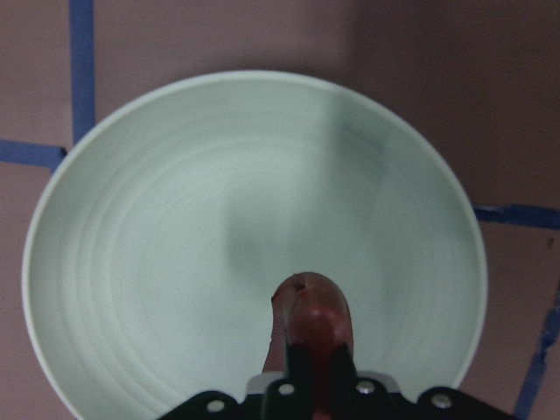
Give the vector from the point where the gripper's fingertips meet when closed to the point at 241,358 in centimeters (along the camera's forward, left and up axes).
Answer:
(4.7, 3.3, -1.7)

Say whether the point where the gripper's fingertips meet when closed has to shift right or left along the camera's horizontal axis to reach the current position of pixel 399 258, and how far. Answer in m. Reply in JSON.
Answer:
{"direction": "right", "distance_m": 0.043}

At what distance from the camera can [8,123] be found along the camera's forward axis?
178 millimetres

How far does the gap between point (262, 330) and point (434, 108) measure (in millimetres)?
132

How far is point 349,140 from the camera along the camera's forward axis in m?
0.17

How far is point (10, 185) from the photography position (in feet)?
0.61

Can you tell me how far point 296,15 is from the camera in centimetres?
16.8

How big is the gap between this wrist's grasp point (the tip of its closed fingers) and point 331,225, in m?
0.06

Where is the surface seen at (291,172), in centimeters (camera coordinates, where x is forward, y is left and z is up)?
(18.1, -0.4, 1.7)

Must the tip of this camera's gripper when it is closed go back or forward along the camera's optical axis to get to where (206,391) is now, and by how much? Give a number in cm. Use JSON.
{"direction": "back", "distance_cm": 5.0}

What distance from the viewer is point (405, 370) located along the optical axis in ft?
0.66

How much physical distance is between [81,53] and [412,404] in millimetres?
179

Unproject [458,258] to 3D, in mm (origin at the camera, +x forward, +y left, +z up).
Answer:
(177, -77, -21)

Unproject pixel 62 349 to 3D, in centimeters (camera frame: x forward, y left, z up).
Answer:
(18.5, 10.1, -6.3)

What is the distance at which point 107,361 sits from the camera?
198 mm

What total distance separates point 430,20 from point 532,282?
0.446 ft

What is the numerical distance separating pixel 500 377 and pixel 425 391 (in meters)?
0.14

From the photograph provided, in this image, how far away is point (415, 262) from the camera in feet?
0.62

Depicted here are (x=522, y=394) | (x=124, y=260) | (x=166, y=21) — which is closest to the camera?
(x=166, y=21)

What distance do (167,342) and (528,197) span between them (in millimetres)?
188

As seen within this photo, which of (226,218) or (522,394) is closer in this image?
(226,218)

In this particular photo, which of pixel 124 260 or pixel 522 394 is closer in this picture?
pixel 124 260

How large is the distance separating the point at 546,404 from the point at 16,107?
1.010 feet

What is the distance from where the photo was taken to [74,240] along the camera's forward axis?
17.8cm

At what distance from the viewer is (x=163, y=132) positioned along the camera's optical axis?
163mm

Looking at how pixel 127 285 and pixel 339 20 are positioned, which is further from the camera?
pixel 127 285

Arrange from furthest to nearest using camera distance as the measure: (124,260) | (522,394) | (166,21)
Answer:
(522,394)
(124,260)
(166,21)
